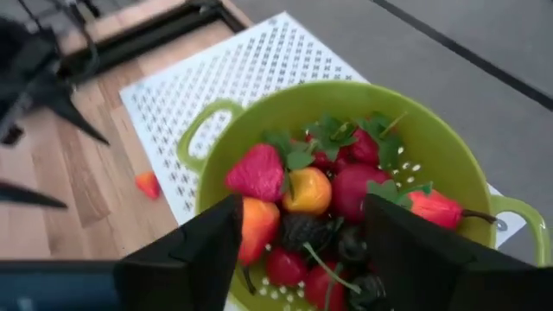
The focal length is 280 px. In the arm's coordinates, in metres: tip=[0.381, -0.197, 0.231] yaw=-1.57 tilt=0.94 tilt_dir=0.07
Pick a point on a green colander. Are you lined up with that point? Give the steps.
Green colander: pixel (436, 158)
Going straight down, the gripper lands at: (304, 239)
Gap right in the picture: about 0.081 m
Gap up in the picture: about 0.046 m
Picture right, in the arm's axes = (cos(yaw), sin(yaw)) = (cos(-1.57), sin(-1.57)) = (0.001, -1.000)
Picture up, in the arm's axes = (-sin(yaw), cos(yaw)) = (1.000, 0.001)
Move = gap right * picture right + gap up * picture up = 0.081 * (0.001, -1.000) + 0.046 * (1.000, 0.001) = (0.046, -0.081) m
Target = tip + move = (0.381, -0.197) + (0.046, -0.081) = (0.427, -0.278) m
Distance to move = sqrt(0.046^2 + (-0.081)^2) = 0.093 m
Lined up (within 0.02 m)? 0.093 >= 0.02, so no
